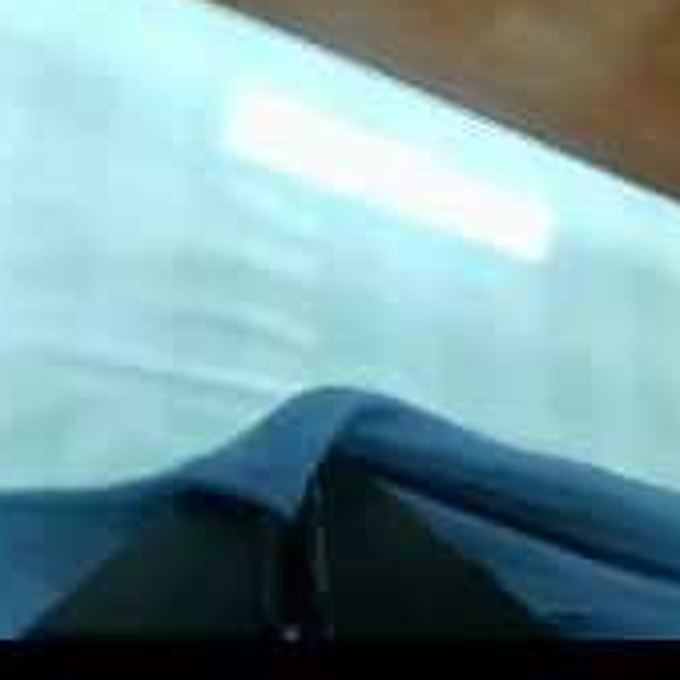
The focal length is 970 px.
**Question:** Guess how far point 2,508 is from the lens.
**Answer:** Point 2,508 lies at roughly 37.5 cm from the camera.

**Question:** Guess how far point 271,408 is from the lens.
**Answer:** Point 271,408 lies at roughly 46.0 cm from the camera.

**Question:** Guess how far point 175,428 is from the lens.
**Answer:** Point 175,428 lies at roughly 42.8 cm from the camera.

